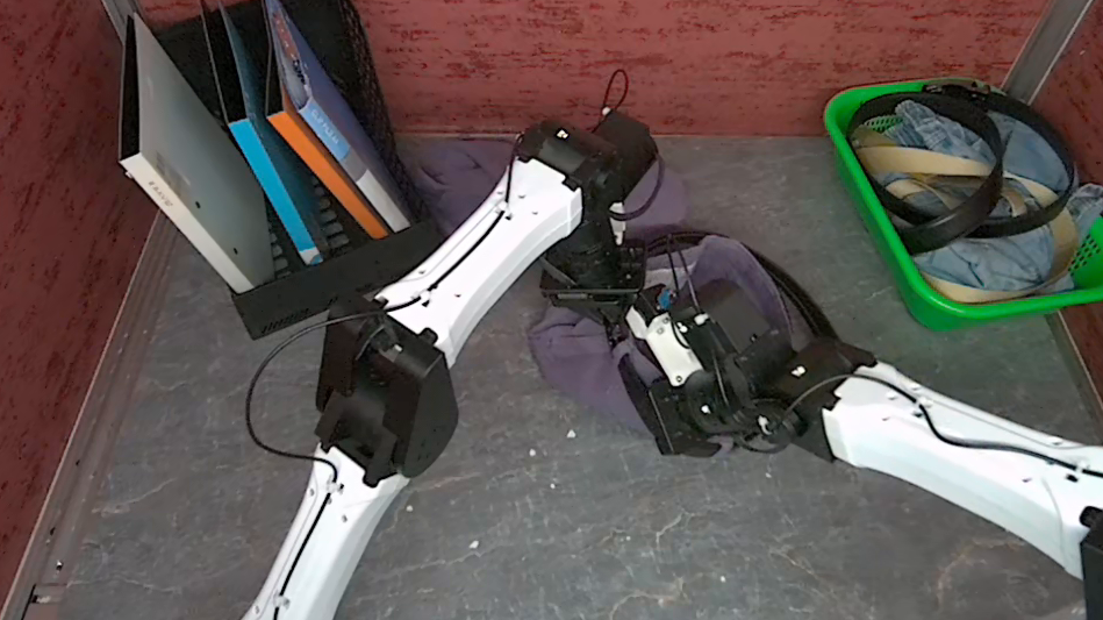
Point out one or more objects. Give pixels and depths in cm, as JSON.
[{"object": "green plastic basket", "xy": [973, 209], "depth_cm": 97.7}, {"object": "blue denim jeans", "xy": [1011, 175], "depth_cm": 103.3}, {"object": "tan woven belt", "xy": [879, 148], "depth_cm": 114.3}, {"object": "cyan folder", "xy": [245, 109], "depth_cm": 83.1}, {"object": "orange folder", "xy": [312, 159], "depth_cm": 89.4}, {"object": "black perforated file rack", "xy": [316, 176], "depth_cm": 91.4}]
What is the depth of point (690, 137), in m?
1.243
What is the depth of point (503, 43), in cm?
113.2
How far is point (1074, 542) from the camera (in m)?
0.462
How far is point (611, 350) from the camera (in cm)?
87.9
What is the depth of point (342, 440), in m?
0.630
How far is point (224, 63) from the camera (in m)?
0.872
